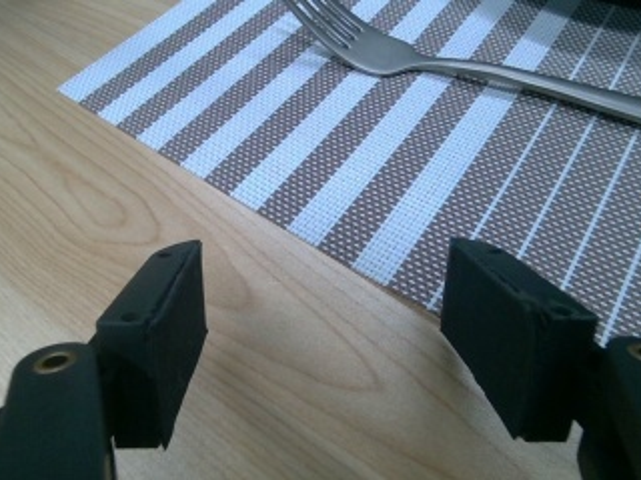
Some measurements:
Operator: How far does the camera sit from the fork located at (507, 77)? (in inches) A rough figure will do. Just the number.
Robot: 6
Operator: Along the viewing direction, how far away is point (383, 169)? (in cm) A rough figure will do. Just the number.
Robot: 14
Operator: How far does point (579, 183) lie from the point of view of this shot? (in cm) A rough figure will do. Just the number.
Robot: 14
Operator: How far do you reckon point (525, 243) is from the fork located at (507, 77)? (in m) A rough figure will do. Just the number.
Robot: 0.07
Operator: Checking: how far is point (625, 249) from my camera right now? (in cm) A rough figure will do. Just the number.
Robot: 12
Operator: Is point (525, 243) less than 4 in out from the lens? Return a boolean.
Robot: False
